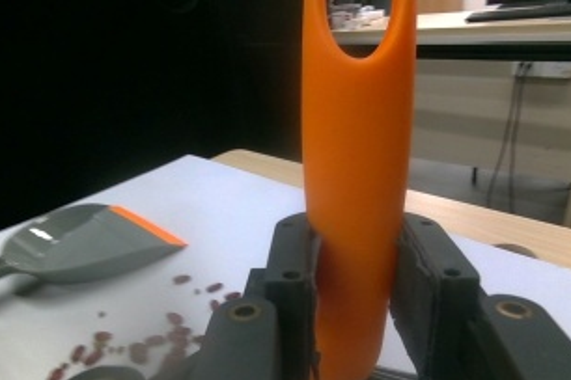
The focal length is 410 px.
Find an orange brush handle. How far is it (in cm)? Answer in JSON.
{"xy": [357, 95], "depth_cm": 8.1}
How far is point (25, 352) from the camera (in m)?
0.336
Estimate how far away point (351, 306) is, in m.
0.099
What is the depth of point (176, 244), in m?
0.447
